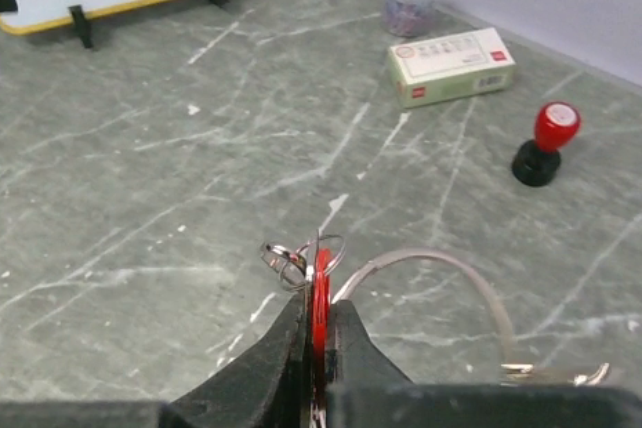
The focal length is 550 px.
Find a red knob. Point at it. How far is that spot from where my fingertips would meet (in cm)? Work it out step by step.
Where the fingertips would meet: pixel (334, 303), depth ≈ 14.9 cm
Red knob: pixel (558, 122), depth ≈ 43.8 cm
Ahead = object depth - fingertip depth = 43.8 - 14.9 = 28.9 cm
Right of the fingertips ≈ 17.5 cm
Down from the fingertips ≈ -11.4 cm
Distance = √(ahead² + right² + down²) = √(28.9² + 17.5² + (-11.4)²) = 35.7 cm
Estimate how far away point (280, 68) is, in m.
0.563
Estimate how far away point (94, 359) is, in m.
0.407
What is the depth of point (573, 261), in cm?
46.1
